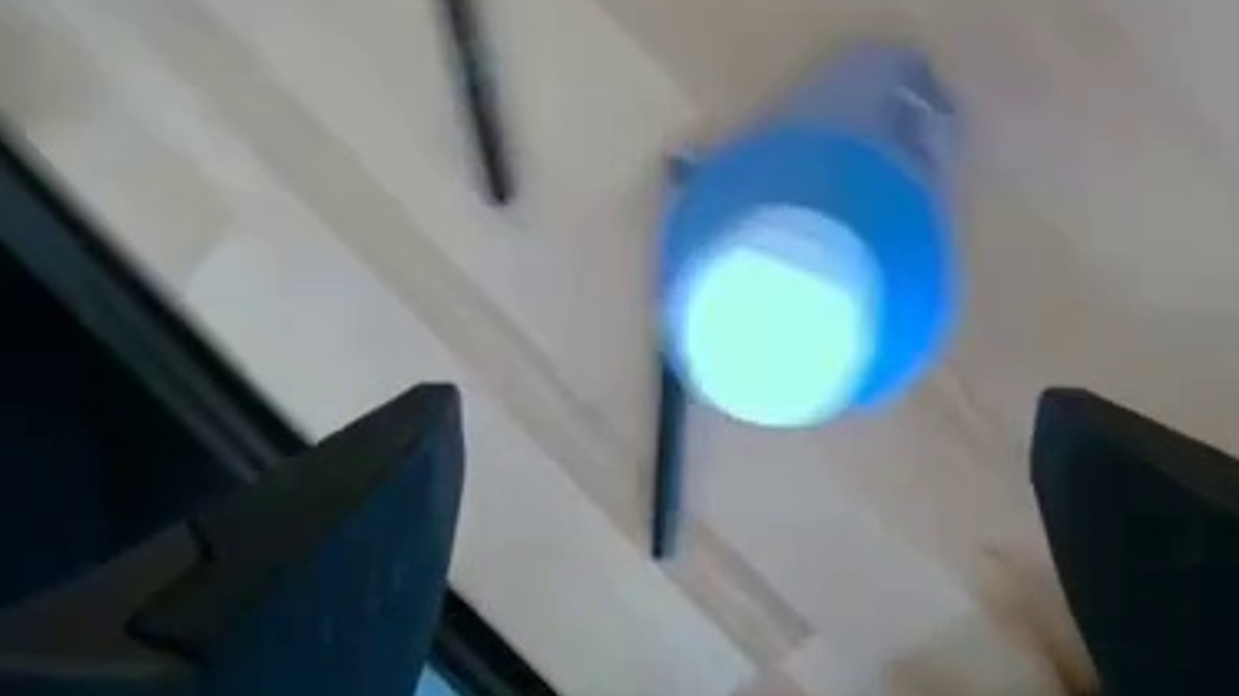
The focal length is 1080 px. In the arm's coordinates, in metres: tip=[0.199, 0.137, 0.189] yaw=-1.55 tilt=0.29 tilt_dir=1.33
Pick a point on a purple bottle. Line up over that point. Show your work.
Purple bottle: at (803, 286)
Where the gripper would land: (819, 305)
Error right in the picture ~ -0.002 m
Error up in the picture ~ 0.002 m
Picture right, in the arm's axes = (cos(yaw), sin(yaw)) = (cos(-1.55), sin(-1.55)) = (0.021, -1.000)
Picture up, in the arm's axes = (-sin(yaw), cos(yaw)) = (1.000, 0.021)
Move = error right * picture right + error up * picture up = -0.002 * (0.021, -1.000) + 0.002 * (1.000, 0.021) = (0.002, 0.002) m
Target = tip + move = (0.199, 0.137) + (0.002, 0.002) = (0.201, 0.139) m
Length of the move = sqrt(0.002**2 + 0.002**2) = 0.003 m
Lined up to begin with (within 0.02 m)? 0.003 < 0.02, so yes
